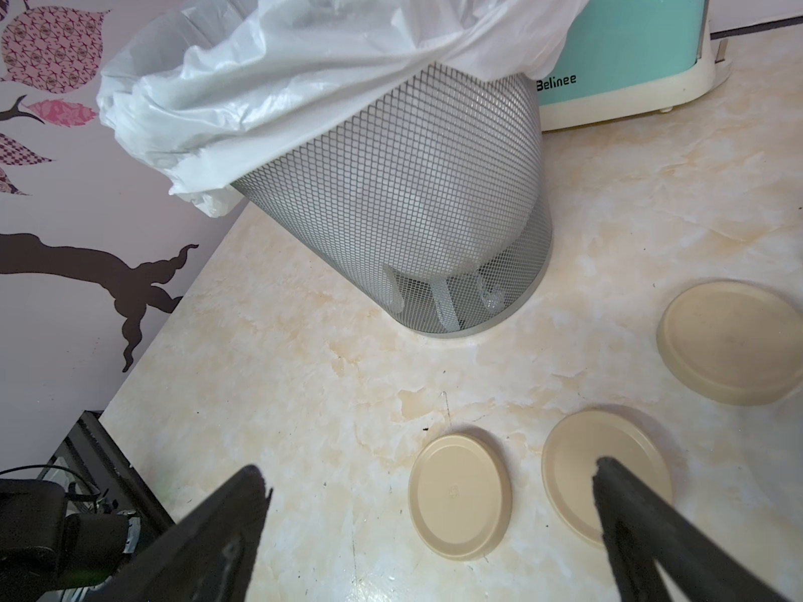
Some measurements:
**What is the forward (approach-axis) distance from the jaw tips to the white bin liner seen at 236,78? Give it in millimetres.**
approximately 81 millimetres

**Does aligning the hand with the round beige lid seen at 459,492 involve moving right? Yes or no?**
yes

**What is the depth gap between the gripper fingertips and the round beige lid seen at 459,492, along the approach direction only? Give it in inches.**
approximately 4.6 inches

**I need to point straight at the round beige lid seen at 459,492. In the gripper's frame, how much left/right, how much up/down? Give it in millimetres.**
right by 23 millimetres / down by 175 millimetres

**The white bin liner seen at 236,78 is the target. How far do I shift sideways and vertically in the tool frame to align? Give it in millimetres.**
left by 73 millimetres / up by 97 millimetres

